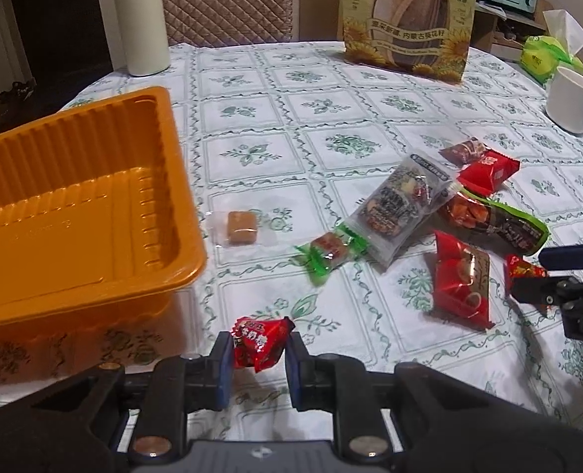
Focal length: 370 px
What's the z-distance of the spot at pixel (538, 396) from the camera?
Approximately 18 cm.
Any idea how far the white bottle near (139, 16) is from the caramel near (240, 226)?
Approximately 38 cm.
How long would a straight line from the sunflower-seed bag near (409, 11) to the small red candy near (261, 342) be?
Approximately 49 cm.
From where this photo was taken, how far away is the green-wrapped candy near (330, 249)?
Approximately 24 cm.
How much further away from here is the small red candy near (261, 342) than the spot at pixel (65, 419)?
Approximately 8 cm.
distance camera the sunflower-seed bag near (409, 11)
Approximately 43 cm.
